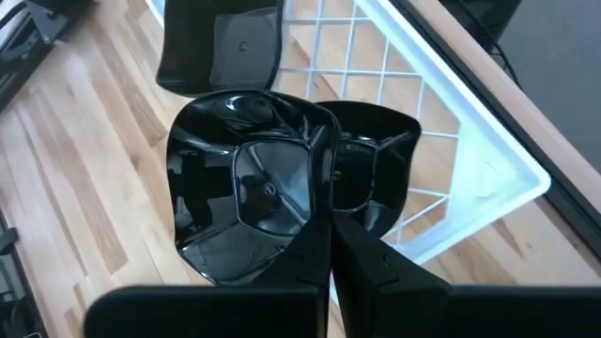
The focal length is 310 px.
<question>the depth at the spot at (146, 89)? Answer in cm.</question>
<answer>Depth: 47.1 centimeters.</answer>
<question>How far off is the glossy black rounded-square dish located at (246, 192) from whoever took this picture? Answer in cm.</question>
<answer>Approximately 12.9 centimeters.</answer>
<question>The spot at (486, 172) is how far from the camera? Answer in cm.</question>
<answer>Around 17.8 centimeters.</answer>
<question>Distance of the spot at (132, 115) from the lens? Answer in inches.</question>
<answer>About 18.8 inches.</answer>
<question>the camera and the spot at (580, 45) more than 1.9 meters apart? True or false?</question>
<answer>false</answer>
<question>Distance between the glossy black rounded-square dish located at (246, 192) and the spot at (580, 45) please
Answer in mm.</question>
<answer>My estimate is 1314 millimeters.</answer>
